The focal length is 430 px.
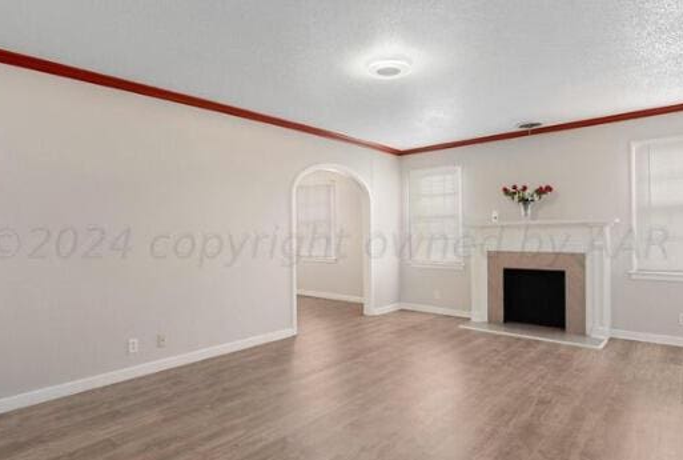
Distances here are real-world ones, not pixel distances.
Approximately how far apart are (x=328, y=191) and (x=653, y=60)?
576 centimetres

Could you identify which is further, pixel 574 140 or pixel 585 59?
pixel 574 140

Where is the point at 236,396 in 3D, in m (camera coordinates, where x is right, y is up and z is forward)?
(-0.85, -1.34, 3.40)

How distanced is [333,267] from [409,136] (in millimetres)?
3313

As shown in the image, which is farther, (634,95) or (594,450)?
(634,95)

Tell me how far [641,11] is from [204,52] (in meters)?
2.91

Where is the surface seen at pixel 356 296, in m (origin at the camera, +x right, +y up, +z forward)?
(0.27, -1.27, 8.16)

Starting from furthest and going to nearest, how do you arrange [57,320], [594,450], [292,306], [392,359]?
[292,306] > [392,359] > [57,320] > [594,450]

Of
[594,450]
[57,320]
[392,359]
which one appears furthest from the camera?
[392,359]

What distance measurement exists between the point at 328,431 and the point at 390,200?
187 inches

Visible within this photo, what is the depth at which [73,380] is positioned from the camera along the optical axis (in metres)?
3.48

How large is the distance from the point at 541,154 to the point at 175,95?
15.1 ft

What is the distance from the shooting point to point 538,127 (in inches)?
226

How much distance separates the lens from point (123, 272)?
3.82 metres

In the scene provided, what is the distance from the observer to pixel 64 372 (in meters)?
3.43

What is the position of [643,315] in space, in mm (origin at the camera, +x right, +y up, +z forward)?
(3502, -995, 5122)

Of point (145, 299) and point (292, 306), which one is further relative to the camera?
point (292, 306)

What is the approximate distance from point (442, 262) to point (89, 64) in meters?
5.28

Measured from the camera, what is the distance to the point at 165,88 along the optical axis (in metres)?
4.07

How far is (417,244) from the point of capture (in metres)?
7.18

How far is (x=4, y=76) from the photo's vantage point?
3210 millimetres

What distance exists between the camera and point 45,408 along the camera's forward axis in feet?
10.4

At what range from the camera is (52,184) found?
135 inches
